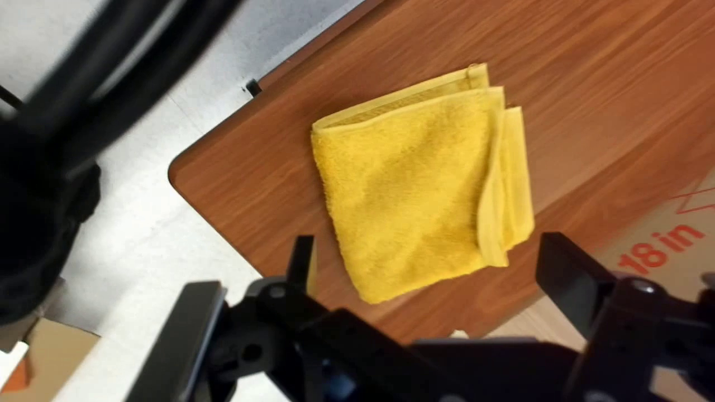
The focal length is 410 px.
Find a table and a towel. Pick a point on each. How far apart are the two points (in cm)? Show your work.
Table: at (586, 73), depth: about 35.3 cm
Towel: at (413, 190), depth: about 34.3 cm
Offset in the image plane: about 18.2 cm
Depth offset = 35.3 - 34.3 = 1.0 cm
Straight-line distance = sqrt(offset in the image plane^2 + depth offset^2) = sqrt(18.2^2 + 1.0^2) = 18.2 cm
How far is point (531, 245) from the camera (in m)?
0.414
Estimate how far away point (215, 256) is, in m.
1.168
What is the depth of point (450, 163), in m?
0.340
